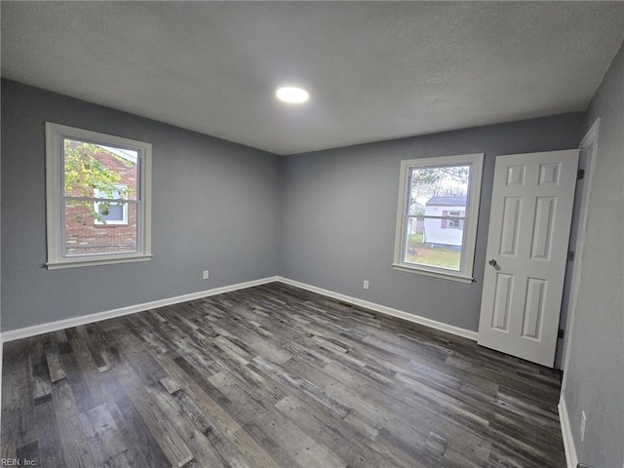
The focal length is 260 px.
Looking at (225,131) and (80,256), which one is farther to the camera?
(225,131)

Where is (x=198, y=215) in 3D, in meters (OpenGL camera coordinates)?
(-1.74, 0.28, -3.92)

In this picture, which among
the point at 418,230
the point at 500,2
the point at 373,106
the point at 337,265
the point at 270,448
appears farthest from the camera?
the point at 337,265

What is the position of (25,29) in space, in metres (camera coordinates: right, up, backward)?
(-1.85, 1.32, -1.66)

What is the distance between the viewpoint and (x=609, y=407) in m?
1.12

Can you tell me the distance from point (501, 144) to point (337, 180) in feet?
7.25

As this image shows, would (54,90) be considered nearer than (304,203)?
Yes

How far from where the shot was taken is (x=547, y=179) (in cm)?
255

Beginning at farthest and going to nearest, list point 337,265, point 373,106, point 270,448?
point 337,265, point 373,106, point 270,448

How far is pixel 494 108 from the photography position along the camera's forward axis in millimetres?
2477

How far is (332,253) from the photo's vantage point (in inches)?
173

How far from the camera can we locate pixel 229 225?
4344mm

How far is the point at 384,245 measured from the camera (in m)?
3.79

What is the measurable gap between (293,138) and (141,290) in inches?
117

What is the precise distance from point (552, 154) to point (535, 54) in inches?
51.7

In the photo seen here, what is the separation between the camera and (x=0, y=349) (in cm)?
231

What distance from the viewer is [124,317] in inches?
125

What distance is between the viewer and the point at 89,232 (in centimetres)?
299

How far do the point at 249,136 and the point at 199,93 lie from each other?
1.37 metres

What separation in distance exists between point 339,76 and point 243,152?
276cm

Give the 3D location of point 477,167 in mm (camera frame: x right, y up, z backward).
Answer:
(1943, 785, -3012)

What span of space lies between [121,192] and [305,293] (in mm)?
3046
